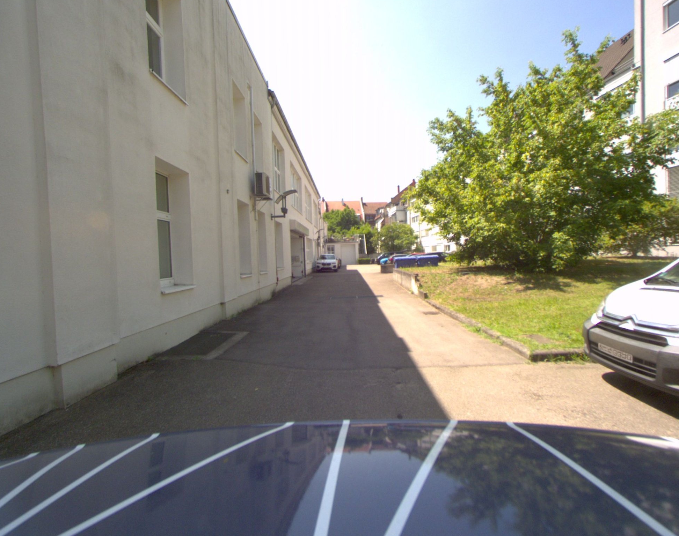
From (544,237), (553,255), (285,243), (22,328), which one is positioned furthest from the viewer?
(285,243)

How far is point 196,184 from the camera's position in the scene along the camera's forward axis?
6815 millimetres

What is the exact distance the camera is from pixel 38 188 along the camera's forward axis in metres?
3.25

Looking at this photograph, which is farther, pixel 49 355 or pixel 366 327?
pixel 366 327

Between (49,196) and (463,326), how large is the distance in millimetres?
7147

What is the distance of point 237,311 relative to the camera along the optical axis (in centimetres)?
907

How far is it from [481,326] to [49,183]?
735 cm

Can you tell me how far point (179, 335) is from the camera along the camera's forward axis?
621cm

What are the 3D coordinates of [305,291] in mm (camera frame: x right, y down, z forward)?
(-1650, 1154, 15873)

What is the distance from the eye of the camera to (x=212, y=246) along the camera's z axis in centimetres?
757

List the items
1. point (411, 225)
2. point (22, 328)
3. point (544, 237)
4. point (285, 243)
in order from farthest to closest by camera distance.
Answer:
1. point (411, 225)
2. point (285, 243)
3. point (544, 237)
4. point (22, 328)

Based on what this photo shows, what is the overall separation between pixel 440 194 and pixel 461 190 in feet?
8.84

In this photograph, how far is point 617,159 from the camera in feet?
34.7

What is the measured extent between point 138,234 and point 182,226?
1532mm

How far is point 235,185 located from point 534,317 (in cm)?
843

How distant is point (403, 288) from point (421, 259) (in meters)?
4.15

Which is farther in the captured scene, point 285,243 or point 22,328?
point 285,243

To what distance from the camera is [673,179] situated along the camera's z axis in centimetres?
1925

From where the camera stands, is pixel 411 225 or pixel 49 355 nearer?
pixel 49 355

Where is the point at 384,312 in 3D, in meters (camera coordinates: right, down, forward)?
(1.39, 1.36, 9.71)

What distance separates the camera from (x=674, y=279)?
3.85 metres

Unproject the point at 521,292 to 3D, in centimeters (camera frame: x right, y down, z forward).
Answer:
(543, 73, 934)

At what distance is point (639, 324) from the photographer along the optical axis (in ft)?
10.6
